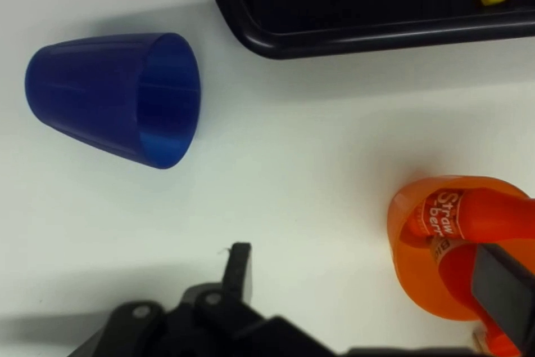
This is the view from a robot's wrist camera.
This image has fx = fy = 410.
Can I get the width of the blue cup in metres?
The estimated width of the blue cup is 0.065 m.
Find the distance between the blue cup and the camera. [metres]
The camera sees the blue cup at a depth of 0.216 m.
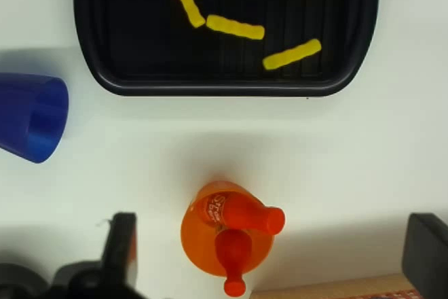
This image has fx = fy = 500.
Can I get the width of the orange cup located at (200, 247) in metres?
The estimated width of the orange cup located at (200, 247) is 0.078 m.
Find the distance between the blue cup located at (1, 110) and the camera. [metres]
The camera sees the blue cup located at (1, 110) at a depth of 0.412 m.
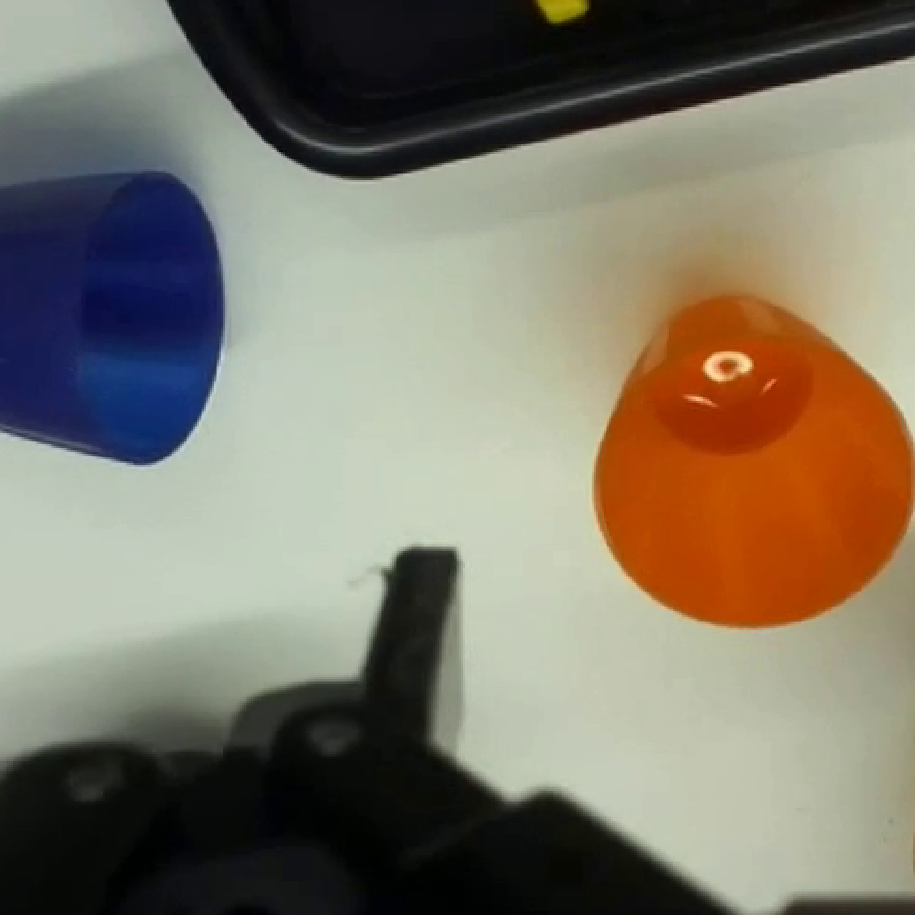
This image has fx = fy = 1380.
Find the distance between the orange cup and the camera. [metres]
The camera sees the orange cup at a depth of 0.353 m.
